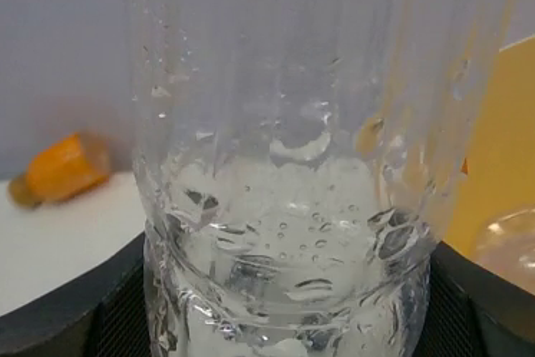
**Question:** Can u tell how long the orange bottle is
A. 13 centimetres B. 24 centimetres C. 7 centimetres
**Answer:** A

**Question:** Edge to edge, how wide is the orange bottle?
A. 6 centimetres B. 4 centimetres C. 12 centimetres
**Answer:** A

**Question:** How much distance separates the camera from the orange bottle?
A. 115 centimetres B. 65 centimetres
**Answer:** B

